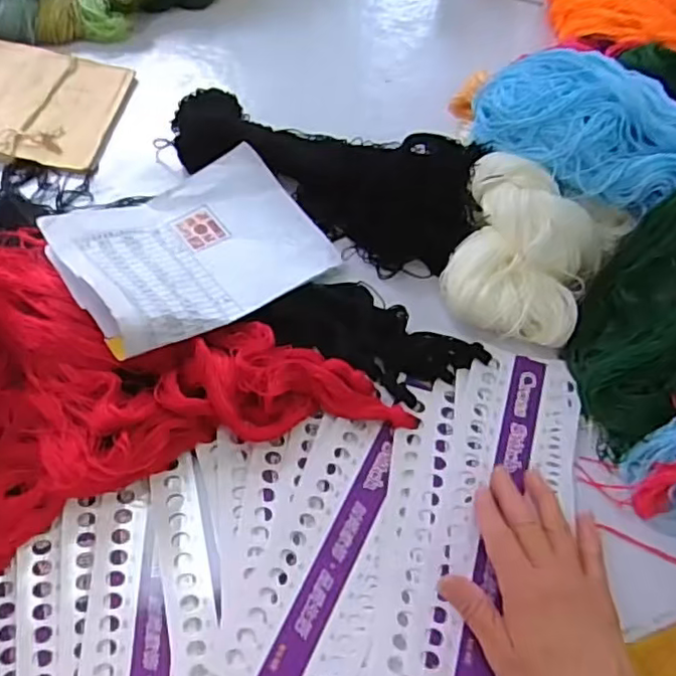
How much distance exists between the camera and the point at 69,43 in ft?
2.16

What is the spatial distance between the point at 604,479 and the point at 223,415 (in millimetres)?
279

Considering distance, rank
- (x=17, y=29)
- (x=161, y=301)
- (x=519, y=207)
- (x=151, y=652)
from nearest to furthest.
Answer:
(x=151, y=652) → (x=161, y=301) → (x=519, y=207) → (x=17, y=29)

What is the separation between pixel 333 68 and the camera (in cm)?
67.3

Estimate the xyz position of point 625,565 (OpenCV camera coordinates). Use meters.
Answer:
(0.191, 0.152, 0.436)

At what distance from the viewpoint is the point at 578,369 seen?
19.54 inches

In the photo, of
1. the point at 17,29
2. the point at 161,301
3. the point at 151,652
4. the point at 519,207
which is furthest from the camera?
the point at 17,29

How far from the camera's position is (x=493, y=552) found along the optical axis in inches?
15.82

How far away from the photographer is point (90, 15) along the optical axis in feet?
2.14

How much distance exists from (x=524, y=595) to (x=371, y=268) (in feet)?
0.91

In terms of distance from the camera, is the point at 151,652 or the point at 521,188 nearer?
the point at 151,652

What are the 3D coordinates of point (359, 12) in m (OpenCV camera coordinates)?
(0.024, -0.384, 0.724)

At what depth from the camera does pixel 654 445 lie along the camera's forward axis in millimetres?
463

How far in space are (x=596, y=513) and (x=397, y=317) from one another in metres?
0.20

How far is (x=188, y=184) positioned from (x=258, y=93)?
16.0 centimetres

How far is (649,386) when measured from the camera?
468 mm

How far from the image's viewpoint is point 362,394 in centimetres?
46.5

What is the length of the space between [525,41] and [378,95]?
0.18m

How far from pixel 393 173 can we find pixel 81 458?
34.5 centimetres

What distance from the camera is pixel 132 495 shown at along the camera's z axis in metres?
0.43

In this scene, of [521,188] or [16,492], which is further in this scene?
[521,188]

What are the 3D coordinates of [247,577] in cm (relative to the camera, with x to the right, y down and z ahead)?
(-6.0, 15.6, 40.5)
